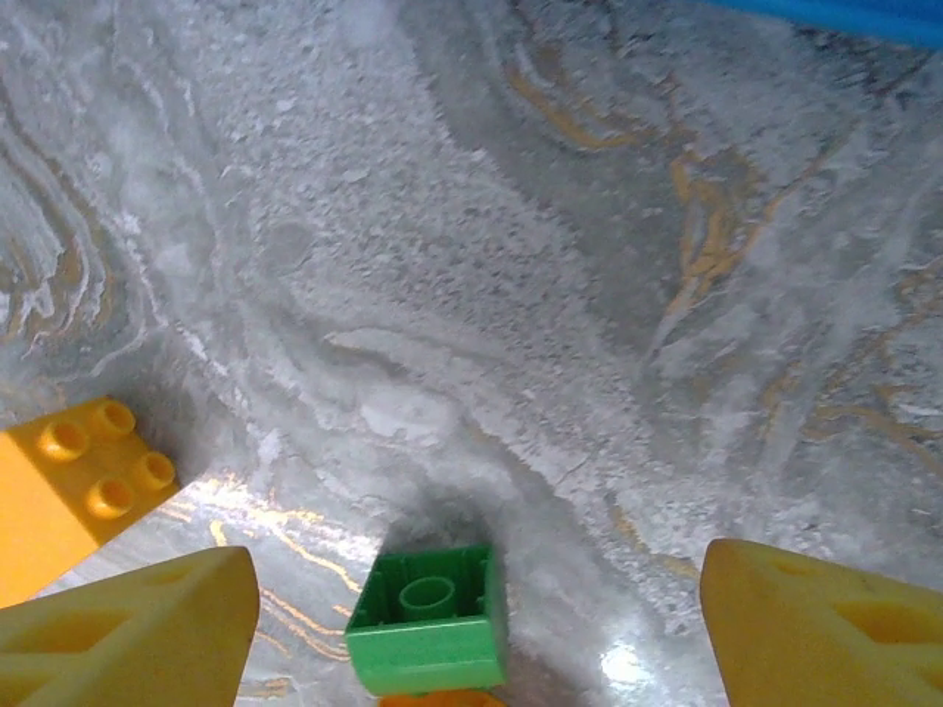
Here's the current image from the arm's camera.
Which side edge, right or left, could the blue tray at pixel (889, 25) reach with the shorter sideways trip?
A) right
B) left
A

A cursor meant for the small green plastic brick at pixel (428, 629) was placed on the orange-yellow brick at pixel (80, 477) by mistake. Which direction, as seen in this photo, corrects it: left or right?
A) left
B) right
B

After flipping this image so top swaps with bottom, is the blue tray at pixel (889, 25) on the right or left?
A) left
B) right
B

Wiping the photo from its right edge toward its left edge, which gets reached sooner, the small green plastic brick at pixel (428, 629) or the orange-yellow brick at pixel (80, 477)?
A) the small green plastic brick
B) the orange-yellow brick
A

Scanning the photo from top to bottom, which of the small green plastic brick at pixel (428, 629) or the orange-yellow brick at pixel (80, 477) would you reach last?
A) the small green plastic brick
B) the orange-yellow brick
A

